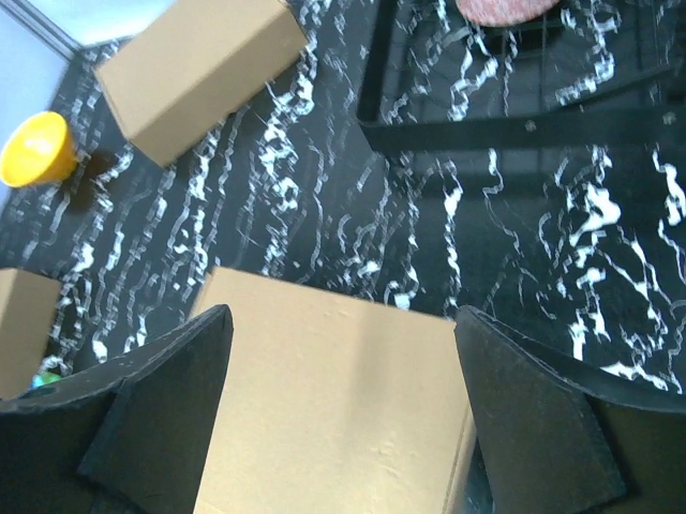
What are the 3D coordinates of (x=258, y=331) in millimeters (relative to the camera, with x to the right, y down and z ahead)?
(-74, 59, 353)

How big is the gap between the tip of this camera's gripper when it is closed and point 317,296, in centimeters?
19.9

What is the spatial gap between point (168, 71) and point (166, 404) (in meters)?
0.555

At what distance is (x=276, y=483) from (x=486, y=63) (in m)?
0.448

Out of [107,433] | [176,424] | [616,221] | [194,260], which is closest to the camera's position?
[107,433]

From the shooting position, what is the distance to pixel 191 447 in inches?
4.32

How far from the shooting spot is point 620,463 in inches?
2.37

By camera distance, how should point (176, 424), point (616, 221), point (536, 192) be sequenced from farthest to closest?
point (536, 192) → point (616, 221) → point (176, 424)

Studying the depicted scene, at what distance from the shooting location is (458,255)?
38.3 cm

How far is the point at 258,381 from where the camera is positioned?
336mm

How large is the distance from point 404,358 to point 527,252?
0.495 ft

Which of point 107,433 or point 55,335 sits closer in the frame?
point 107,433

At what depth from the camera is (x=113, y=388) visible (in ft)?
0.253

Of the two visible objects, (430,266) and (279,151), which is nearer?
(430,266)

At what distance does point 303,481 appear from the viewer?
29.6cm

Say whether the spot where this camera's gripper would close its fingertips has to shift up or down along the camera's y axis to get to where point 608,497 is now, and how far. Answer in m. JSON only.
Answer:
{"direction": "down", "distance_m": 0.018}

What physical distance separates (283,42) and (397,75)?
0.159 meters

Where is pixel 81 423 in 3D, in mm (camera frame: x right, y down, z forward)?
(-42, 25, 65)

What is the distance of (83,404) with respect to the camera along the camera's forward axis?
0.218ft

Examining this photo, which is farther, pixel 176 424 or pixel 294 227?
pixel 294 227

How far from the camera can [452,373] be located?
289mm

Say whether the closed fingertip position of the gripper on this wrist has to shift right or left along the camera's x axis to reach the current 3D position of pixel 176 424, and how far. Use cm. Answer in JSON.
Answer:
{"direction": "left", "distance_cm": 3.9}

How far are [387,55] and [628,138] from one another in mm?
256

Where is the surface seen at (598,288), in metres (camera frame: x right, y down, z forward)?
(0.201, 0.022, 0.333)

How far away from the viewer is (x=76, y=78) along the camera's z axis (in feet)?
2.420

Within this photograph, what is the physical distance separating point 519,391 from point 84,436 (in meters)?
0.086

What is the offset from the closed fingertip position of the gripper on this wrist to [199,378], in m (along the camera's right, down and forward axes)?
(-0.039, 0.013, -0.034)
